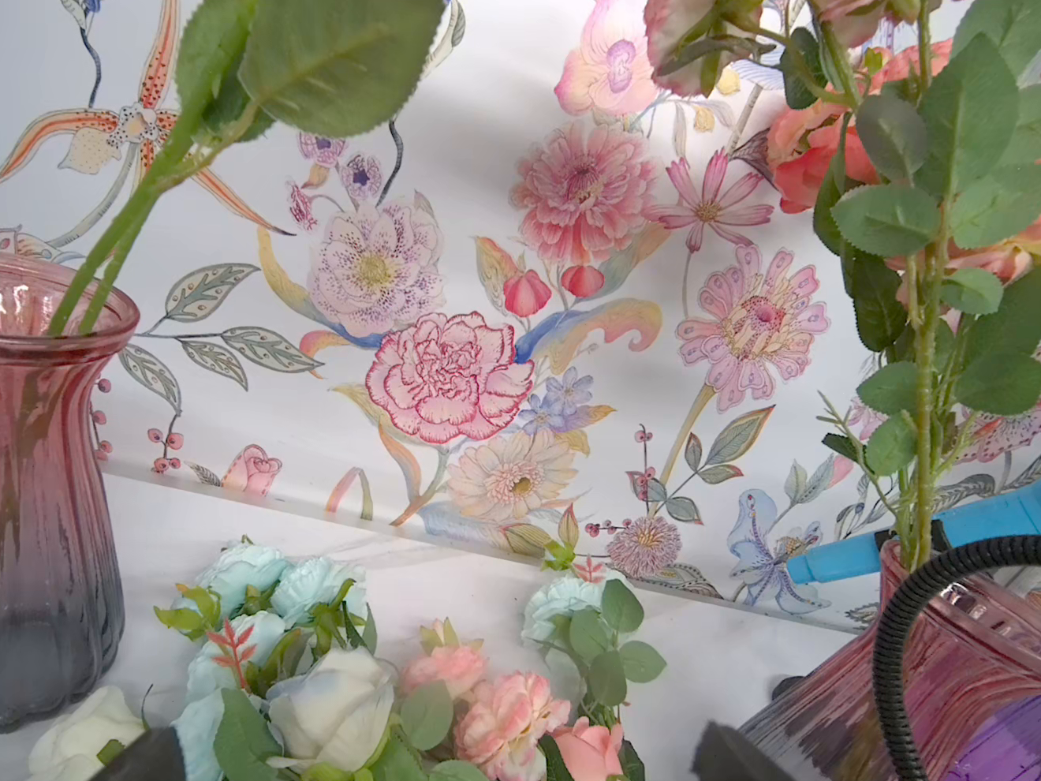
**Question:** Do you know how wide the pink rose at <445, 380> is in cm?
**Answer:** About 14.8 cm

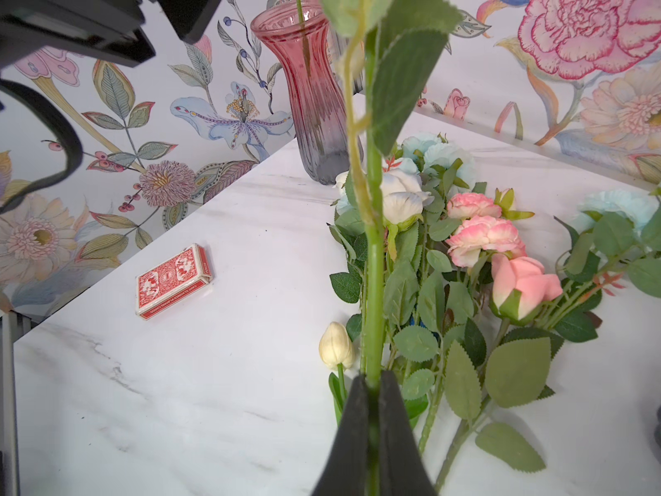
**Question:** Do you know how wide the cream tulip bud at <337, 350> is in cm?
**Answer:** About 3.3 cm

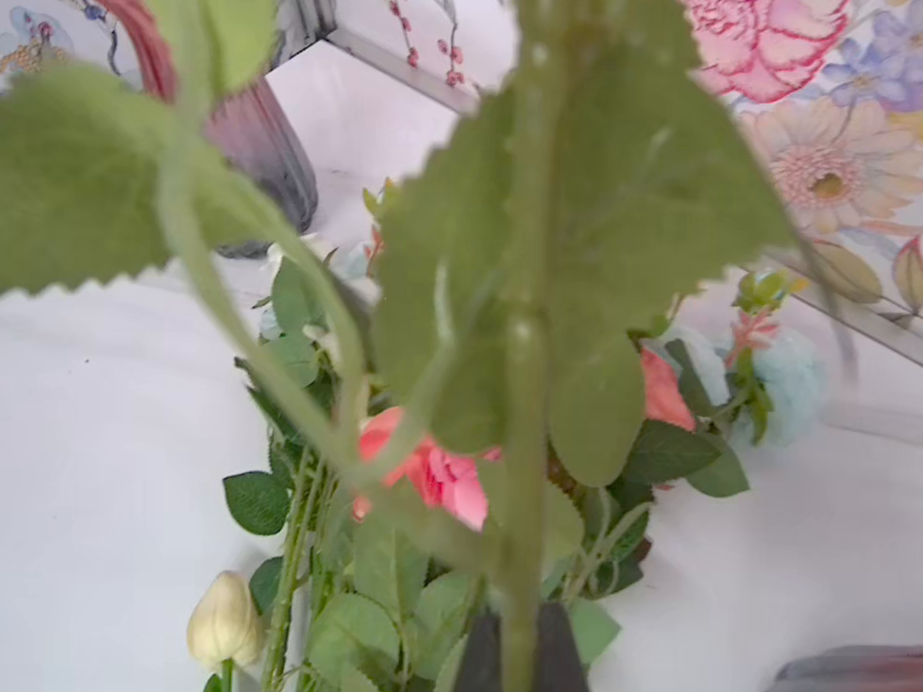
**Question:** Do you know how wide the white bud at <221, 627> is in cm?
**Answer:** About 3.4 cm

